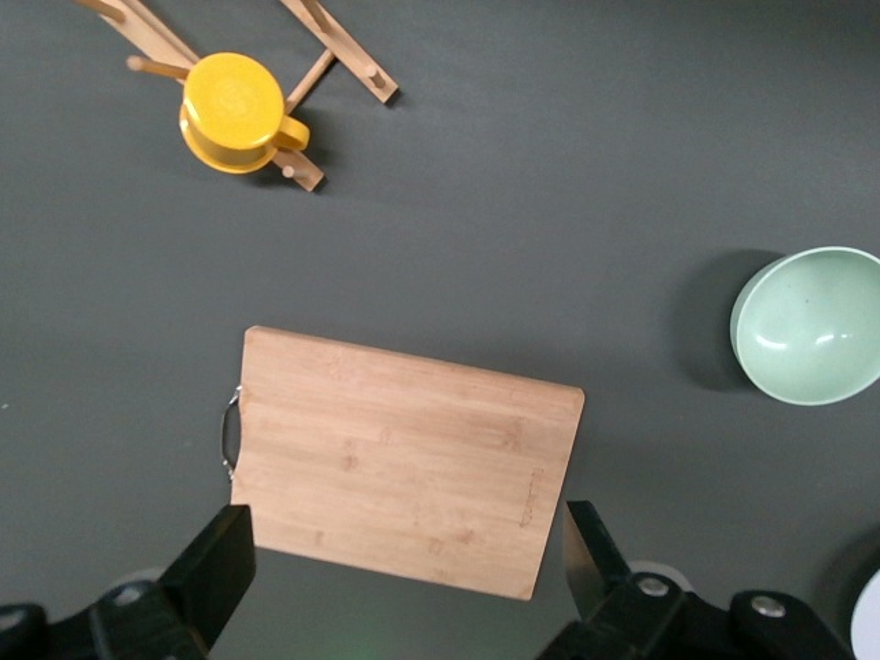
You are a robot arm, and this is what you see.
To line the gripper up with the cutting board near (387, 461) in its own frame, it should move 4.8 centimetres to the left and 9.6 centimetres down.
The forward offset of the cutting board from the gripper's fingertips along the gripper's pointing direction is 36.3 centimetres.
